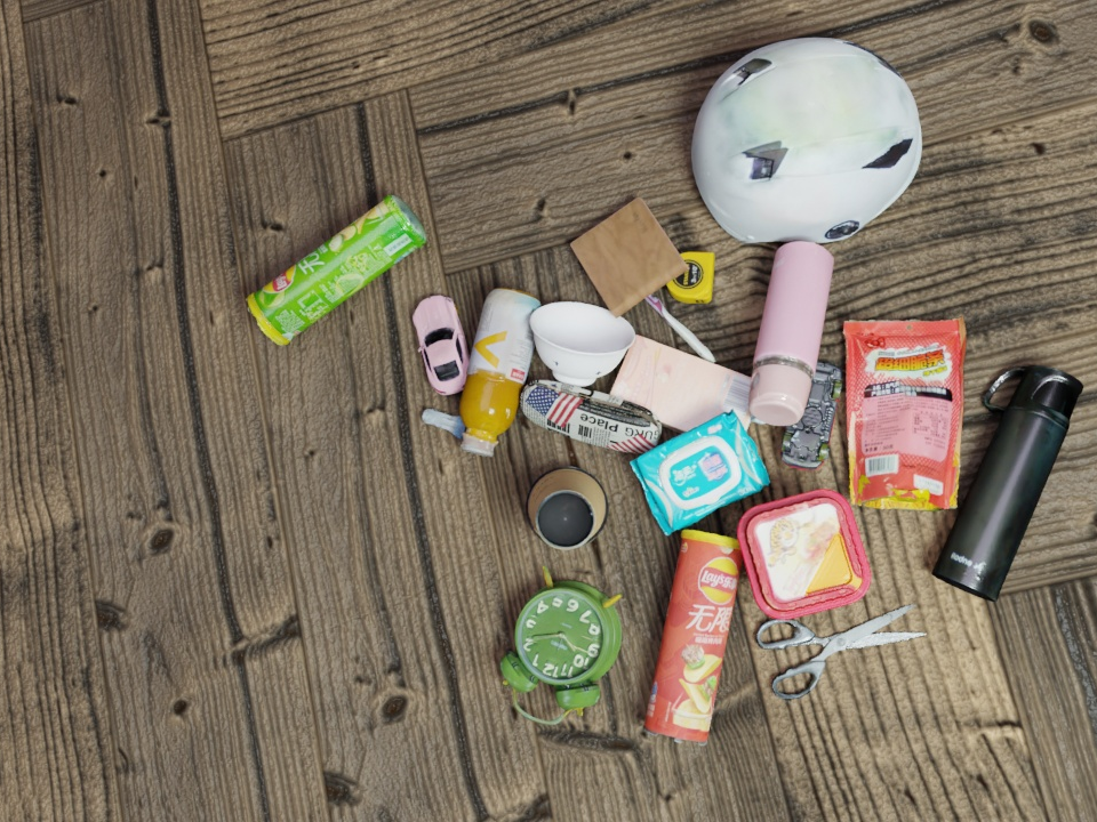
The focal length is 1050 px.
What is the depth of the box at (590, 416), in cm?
116.8
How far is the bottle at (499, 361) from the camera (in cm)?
118.9
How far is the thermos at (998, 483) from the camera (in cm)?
109.1
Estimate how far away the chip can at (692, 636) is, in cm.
110.8
